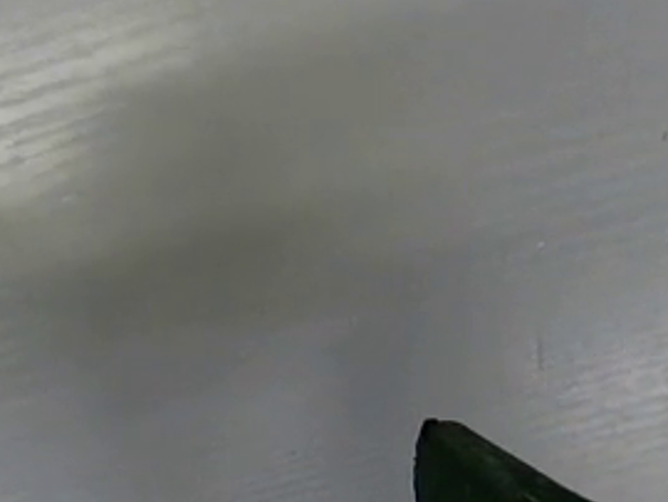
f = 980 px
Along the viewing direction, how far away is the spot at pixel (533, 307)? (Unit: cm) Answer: 23.6 centimetres
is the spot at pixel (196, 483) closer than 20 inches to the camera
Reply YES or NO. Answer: YES
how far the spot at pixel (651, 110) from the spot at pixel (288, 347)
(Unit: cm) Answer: 9.9 centimetres
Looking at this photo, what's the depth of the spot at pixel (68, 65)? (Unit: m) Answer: 0.208 metres
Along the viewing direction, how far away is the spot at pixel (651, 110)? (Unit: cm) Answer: 23.6 centimetres
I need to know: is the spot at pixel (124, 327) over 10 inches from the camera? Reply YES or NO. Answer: NO
